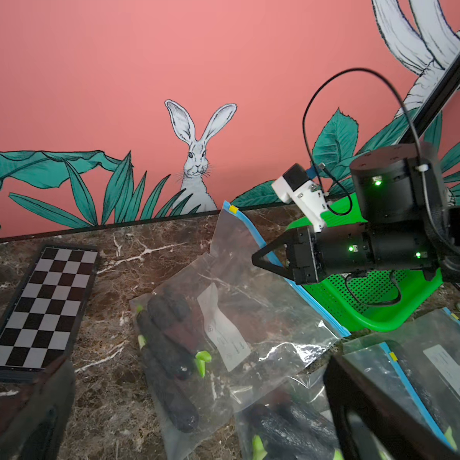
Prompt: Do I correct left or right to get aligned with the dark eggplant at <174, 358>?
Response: From what I can see, left.

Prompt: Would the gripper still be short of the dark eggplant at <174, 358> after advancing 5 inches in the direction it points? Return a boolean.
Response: true

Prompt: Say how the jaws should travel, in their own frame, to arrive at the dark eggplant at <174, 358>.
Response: Shift 1.6 inches left, 12.3 inches down and 9.4 inches forward.

